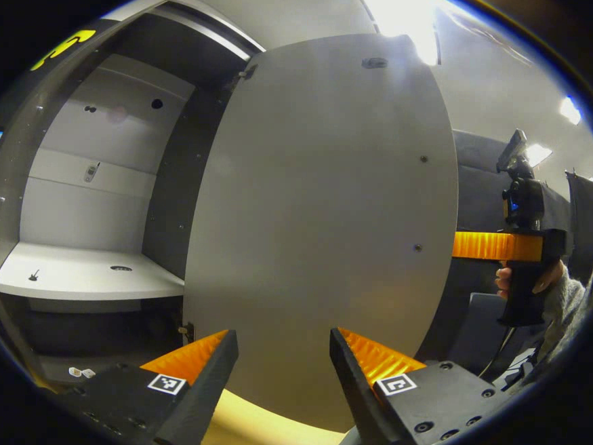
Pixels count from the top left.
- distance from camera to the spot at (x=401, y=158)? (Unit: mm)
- 208 millimetres
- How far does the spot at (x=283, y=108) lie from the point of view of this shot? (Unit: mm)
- 301 millimetres
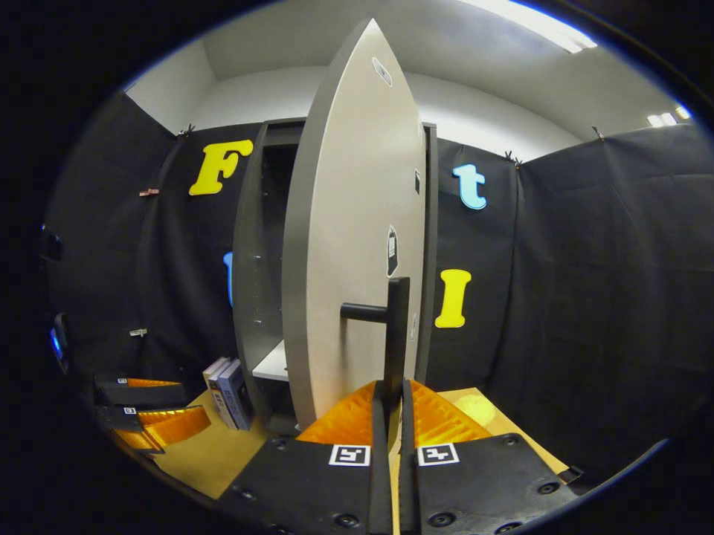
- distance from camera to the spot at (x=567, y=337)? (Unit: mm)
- 627 millimetres
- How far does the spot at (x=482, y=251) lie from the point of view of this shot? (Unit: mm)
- 967 millimetres
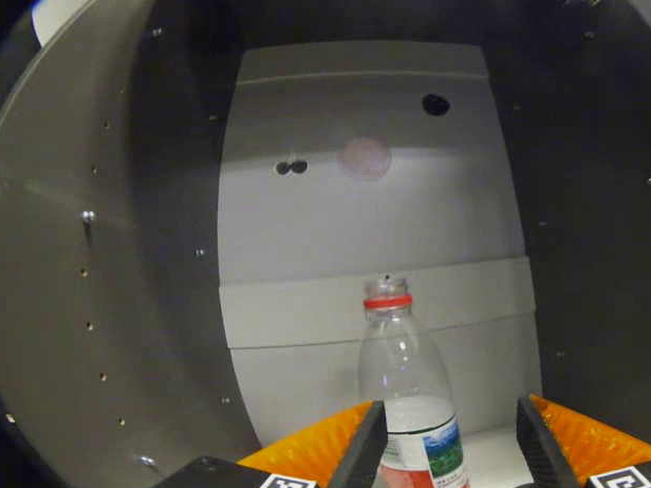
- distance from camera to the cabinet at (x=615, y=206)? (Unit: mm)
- 187 millimetres
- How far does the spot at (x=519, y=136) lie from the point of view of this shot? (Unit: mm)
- 337 millimetres
